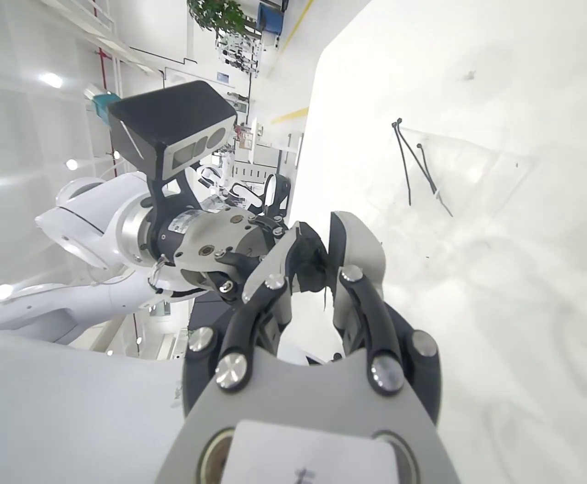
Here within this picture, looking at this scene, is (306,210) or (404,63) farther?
(306,210)

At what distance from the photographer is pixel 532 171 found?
0.153 m

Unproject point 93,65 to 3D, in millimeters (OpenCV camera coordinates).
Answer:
(-5247, -3882, 4896)

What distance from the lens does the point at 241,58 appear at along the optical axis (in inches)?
205.75

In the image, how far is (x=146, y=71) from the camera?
5.513 metres

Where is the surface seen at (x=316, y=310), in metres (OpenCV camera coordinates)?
(0.012, 0.187, 0.451)

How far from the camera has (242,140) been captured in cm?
297.6

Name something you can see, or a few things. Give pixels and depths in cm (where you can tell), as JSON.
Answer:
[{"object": "spare zip ties", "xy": [418, 156]}, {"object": "zip tie", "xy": [324, 297]}, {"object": "tray", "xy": [481, 173], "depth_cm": 18.4}]

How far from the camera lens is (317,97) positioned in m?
0.578

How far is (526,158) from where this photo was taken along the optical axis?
15.7 centimetres

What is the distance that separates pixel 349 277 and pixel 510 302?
0.525 ft

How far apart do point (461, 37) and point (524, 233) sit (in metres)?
0.211

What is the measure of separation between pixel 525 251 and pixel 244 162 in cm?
394.5

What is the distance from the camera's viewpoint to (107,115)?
0.323 ft

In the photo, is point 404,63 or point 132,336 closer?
point 404,63

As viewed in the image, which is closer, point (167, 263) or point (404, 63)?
point (167, 263)

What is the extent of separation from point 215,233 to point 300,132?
309.6 centimetres

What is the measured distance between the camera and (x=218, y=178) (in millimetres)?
2816
